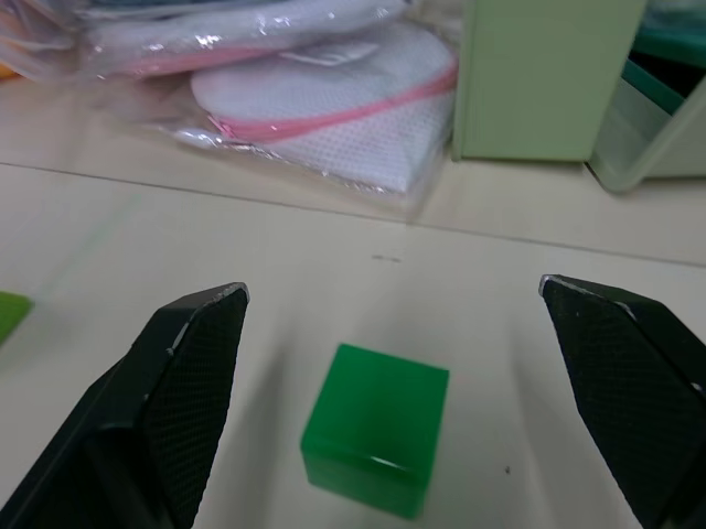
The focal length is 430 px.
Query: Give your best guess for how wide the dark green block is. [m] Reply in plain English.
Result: About 0.028 meters, judging by the image.
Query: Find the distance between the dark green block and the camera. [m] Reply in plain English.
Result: Maybe 0.096 meters.
